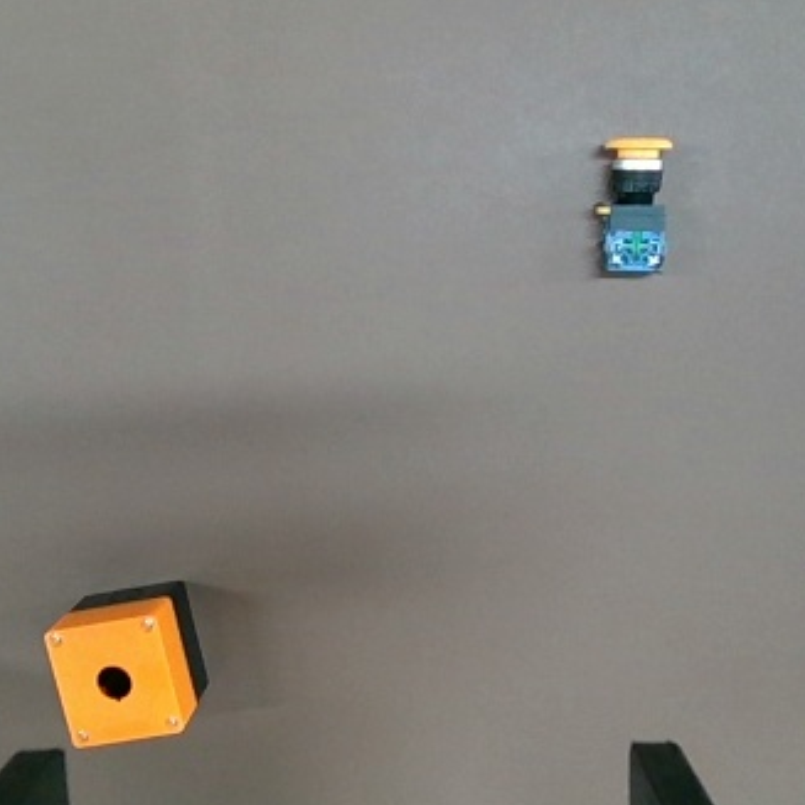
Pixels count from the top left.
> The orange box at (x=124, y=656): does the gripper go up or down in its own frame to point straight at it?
down
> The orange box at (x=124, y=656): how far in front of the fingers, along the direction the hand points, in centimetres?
39
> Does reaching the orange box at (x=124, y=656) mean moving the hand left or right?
left
